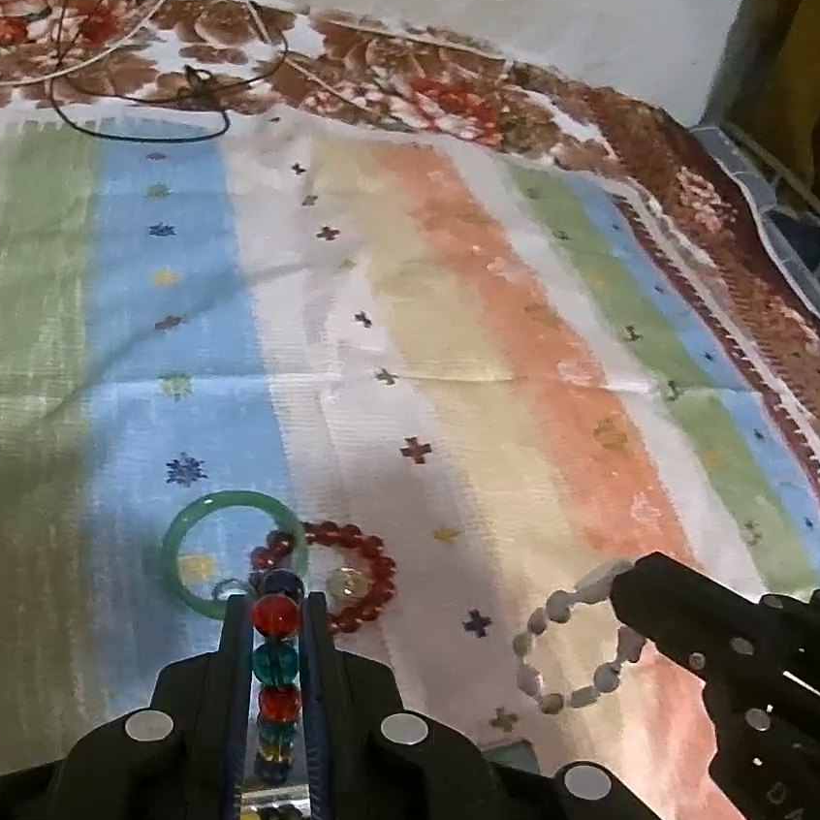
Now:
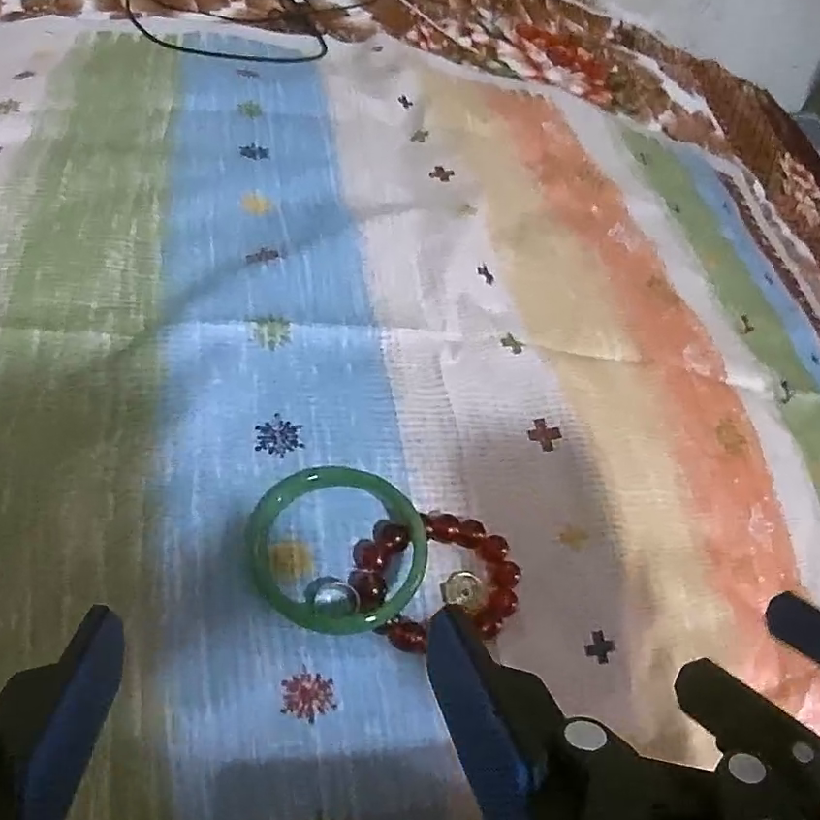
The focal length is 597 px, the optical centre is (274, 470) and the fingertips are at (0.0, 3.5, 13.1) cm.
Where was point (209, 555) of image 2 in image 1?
[132, 569]
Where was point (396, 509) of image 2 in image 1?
[284, 521]
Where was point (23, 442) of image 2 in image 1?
out of view
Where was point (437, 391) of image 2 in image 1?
[319, 423]
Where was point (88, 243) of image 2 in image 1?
[24, 321]
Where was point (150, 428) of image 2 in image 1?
[80, 472]
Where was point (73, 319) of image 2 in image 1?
[14, 386]
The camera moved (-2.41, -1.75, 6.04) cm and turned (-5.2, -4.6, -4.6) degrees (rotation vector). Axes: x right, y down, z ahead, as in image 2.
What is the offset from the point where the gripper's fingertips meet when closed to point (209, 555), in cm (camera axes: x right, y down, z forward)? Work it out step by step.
In image 1: (132, 569)
Lens distortion: small
Without the rotation = (132, 569) rotated by (5.2, 4.6, 4.6) degrees = (178, 503)
Shift in y = 503 - 555 = -52 px
Pixels from centre = 503 - 470 = 33 px
Depth = (focal length · move down - pixels from centre · move ahead) / shift = (597 · (-1.75) - 33 · 6.04) / (-52) = (-1044.75 - 199.32) / (-52) = -1244.07 / (-52) = 23.9 cm
Right of the camera = (x - centre x) · depth / focal length = (209 - 274) · 23.9 / 597 = -2.6 cm
Down from the camera = (y - centre y) · depth / focal length = (555 - 470) · 23.9 / 597 = 3.4 cm
Offset = (right, down, depth) - fingertips = (-2.6, 3.4, 23.9) - (0.0, 3.5, 13.1) = (-2.6, -0.1, 10.8) cm
Between the fingers? no
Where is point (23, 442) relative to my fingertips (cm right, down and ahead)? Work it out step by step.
In image 1: out of view, so can't triangulate
Depth ≈ 24.8 cm
Right of the camera ≈ -11.1 cm
Down from the camera ≈ -1.2 cm
Offset = (right, down, depth) - fingertips = (-11.1, -1.2, 24.8) - (0.0, 3.5, 13.1) = (-11.1, -4.7, 11.7) cm
Between the fingers? no
